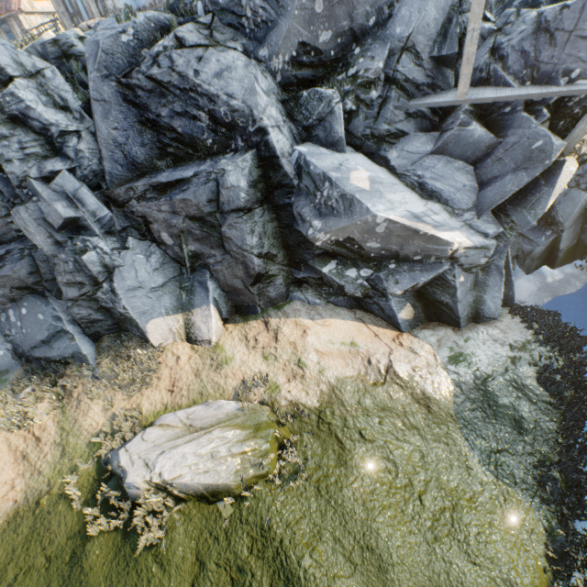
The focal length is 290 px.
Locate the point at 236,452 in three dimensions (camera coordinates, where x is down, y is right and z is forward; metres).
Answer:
(3.60, -1.30, 6.64)

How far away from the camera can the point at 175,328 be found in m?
9.06

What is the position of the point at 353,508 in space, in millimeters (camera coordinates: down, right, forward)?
(4426, 1236, 6039)

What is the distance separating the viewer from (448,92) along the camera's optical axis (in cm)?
930

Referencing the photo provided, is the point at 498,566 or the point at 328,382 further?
the point at 328,382

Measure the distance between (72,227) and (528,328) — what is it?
1453 centimetres

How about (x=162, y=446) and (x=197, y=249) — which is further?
(x=197, y=249)

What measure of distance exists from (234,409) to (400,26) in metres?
11.5

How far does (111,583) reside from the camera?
18.3 ft

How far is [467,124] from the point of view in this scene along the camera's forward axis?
855cm

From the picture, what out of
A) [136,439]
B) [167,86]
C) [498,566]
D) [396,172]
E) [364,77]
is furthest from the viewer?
[396,172]

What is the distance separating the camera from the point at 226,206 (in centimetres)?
800

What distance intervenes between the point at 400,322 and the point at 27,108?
39.4 ft

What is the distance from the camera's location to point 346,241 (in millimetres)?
8961

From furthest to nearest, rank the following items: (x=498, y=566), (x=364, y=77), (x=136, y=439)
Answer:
(x=364, y=77) → (x=136, y=439) → (x=498, y=566)

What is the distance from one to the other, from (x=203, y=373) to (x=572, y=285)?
559 inches

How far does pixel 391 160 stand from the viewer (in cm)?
961

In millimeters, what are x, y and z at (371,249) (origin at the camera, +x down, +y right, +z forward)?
(-1343, 2417, 9047)

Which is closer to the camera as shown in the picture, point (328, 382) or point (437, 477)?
point (437, 477)

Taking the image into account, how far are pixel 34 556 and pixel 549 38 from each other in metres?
17.4

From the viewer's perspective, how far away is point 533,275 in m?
12.4

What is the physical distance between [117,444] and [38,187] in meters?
6.89

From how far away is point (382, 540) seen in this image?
564cm
